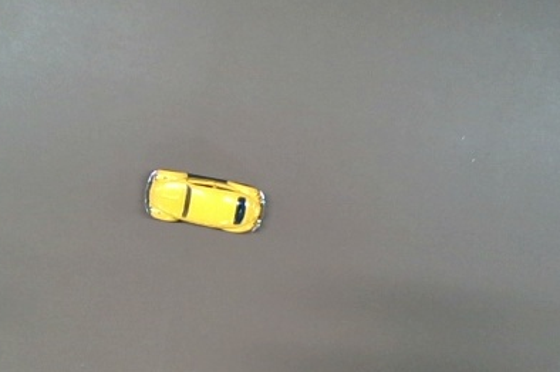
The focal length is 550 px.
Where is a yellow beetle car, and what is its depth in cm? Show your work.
Pixel: (202, 203)
Endpoints: (145, 191), (263, 212)
Apparent span = √((263 − 145)² + (212 − 191)²) = 120 px
True span ≈ 11.2 cm
Depth = focal length × true span ÷ apparent span = 550 × 11.2 ÷ 120 = 51.3 cm
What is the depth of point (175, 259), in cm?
55.1
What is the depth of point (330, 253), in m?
0.543
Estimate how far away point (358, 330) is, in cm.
55.7
